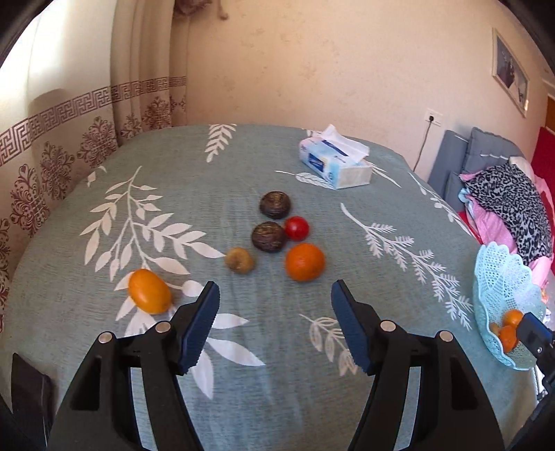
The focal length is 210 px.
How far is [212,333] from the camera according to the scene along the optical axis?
161 millimetres

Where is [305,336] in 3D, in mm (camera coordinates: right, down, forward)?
(27, 94, 169)

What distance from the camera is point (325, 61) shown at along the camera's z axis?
2.706 feet

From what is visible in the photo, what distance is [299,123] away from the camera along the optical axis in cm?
104.5

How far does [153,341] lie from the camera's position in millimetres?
61

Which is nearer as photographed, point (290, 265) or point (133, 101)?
point (290, 265)

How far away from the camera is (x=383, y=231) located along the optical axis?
0.29m

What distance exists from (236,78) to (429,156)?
1399 millimetres

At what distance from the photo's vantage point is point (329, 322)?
181mm

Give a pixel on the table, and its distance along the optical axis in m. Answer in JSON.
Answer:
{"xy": [347, 399], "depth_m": 0.125}

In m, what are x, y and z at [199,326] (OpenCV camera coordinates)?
(-0.033, 0.042, 0.082)

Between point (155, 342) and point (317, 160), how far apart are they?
37.1 cm

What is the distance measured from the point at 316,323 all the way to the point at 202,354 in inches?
4.07

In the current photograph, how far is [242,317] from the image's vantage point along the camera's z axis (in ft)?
0.58

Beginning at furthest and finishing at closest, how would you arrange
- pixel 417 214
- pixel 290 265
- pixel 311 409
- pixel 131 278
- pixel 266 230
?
pixel 417 214 > pixel 266 230 > pixel 290 265 > pixel 131 278 > pixel 311 409

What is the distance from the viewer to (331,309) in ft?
0.63

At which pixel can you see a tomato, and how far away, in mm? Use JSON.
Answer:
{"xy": [297, 228], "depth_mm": 245}

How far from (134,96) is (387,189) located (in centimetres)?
69.7

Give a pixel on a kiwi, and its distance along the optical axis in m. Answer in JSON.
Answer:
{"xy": [239, 260], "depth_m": 0.201}

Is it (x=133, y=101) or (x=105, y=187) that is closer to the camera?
(x=105, y=187)
